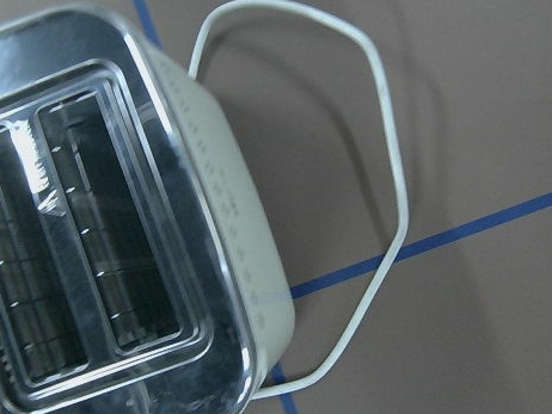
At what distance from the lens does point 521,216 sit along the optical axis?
0.44 meters

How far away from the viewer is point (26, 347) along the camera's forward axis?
0.31 metres

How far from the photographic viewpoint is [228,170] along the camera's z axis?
392 millimetres

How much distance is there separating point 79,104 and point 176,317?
134 mm

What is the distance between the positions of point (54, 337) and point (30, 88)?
146 mm

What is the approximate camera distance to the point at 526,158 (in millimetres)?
441

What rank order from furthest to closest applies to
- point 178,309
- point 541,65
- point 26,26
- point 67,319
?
1. point 541,65
2. point 67,319
3. point 26,26
4. point 178,309

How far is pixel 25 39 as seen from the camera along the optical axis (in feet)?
1.04

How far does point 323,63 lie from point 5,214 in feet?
0.90

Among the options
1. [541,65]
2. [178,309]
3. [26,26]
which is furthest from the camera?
[541,65]

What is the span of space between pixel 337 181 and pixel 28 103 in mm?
245

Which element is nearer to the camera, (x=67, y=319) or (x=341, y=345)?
(x=67, y=319)

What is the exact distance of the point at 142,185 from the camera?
0.30m

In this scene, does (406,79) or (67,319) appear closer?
(67,319)

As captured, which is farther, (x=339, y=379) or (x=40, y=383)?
(x=339, y=379)

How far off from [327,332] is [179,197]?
0.22 meters

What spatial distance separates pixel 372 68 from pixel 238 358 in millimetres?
285

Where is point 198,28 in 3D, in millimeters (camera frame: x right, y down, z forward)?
(-68, -160, 497)

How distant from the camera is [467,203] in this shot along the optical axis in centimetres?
44.7

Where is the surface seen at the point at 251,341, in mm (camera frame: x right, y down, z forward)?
(-13, 70, 289)

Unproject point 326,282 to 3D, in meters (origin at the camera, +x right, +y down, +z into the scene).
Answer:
(0.043, 0.063, 0.464)

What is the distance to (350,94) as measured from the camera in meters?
0.47

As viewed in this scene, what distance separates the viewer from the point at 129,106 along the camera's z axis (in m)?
0.31
